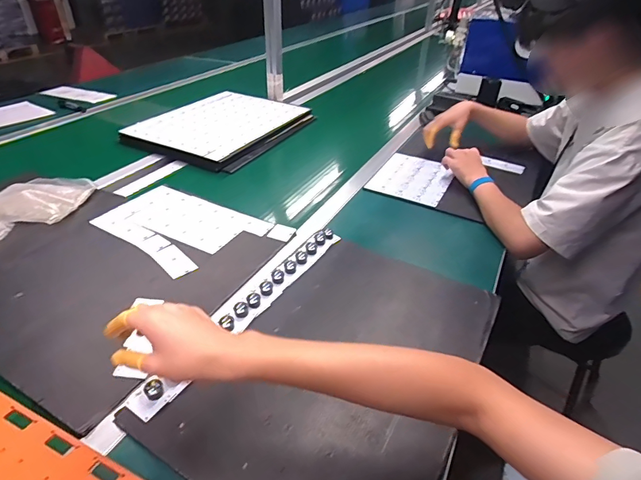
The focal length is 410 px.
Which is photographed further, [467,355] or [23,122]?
[23,122]

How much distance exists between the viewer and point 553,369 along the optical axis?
4.287 ft

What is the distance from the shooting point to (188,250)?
757mm

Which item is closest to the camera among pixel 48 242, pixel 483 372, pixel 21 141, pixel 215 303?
pixel 483 372

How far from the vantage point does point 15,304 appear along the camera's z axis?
0.628 metres

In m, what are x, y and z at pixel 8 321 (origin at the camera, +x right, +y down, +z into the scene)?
(-0.458, 0.119, 0.600)

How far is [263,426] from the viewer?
48.6 centimetres

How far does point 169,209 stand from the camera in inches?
33.63

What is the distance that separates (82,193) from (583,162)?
0.983 m

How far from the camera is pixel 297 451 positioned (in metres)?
0.468

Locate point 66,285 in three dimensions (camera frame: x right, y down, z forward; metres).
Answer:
(-0.412, 0.073, 0.664)

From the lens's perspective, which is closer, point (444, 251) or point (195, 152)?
point (444, 251)

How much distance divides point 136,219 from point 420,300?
1.868ft

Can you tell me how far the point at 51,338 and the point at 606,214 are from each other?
0.940m

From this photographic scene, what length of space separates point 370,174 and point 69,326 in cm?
73.0

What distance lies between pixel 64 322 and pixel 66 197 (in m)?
0.333

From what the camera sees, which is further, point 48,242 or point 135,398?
point 48,242

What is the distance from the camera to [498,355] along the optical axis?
55.86 inches

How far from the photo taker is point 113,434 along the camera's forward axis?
0.480 meters

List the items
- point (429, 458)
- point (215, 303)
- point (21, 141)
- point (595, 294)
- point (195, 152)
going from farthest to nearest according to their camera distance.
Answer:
point (21, 141) → point (195, 152) → point (595, 294) → point (215, 303) → point (429, 458)

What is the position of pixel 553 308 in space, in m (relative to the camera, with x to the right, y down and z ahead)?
(0.517, 0.152, 0.904)

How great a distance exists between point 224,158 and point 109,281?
45.0 centimetres

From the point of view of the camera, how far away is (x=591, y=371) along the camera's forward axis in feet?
4.179
